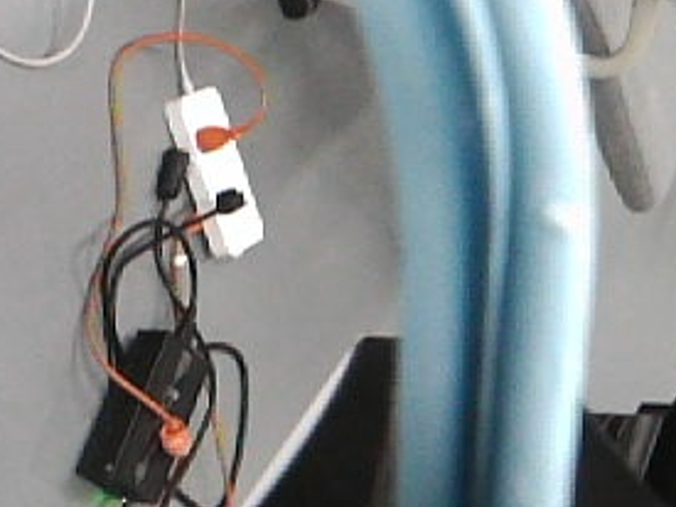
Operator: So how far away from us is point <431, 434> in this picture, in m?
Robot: 0.081 m
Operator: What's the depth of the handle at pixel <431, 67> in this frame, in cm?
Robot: 7.2 cm
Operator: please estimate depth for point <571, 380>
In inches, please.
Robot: 3.2 in
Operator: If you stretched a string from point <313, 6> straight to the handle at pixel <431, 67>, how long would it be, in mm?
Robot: 1754 mm
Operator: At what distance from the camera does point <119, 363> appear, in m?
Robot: 1.443 m
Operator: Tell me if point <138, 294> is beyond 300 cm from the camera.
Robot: nope
